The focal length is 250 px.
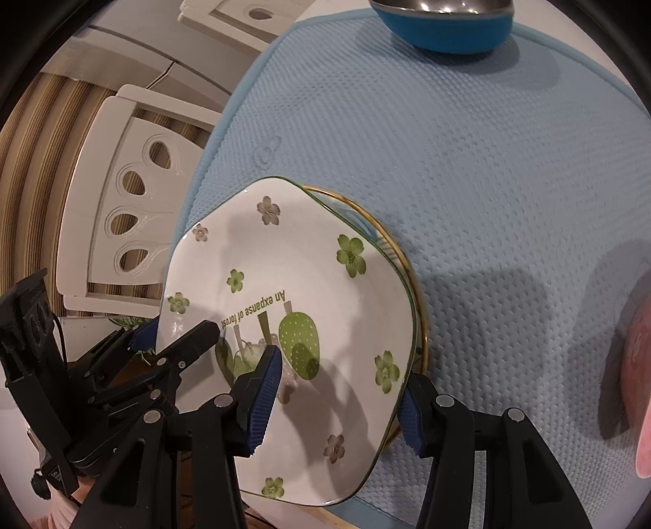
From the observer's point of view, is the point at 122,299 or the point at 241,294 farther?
the point at 122,299

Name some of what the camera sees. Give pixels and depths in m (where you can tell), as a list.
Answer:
- gold-rimmed plate (387, 239)
- blue mat (488, 182): 0.097 m
- blue bowl (444, 24)
- pink bowl (643, 366)
- white square plate (325, 285): 0.118 m

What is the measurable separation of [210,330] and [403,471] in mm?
150

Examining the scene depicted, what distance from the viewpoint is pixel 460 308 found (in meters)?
0.102

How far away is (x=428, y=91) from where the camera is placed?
0.367ft

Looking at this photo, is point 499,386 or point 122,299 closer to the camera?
point 499,386

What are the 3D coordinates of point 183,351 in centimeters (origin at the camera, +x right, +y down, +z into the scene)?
(-9.1, 4.3, 13.8)

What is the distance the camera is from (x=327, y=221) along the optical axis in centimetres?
10.9

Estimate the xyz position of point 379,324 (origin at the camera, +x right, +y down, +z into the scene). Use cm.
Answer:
(2.1, 1.6, 9.7)

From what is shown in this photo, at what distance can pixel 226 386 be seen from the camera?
0.158m

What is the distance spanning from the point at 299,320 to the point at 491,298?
0.095 m

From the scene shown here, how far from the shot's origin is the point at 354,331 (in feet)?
0.351

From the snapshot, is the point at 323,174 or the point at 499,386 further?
the point at 323,174

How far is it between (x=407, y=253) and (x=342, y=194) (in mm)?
51

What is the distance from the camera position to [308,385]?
0.122 m

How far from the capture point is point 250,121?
7.45 inches

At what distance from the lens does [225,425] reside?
66mm

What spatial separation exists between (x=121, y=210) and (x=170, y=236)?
9.1 cm
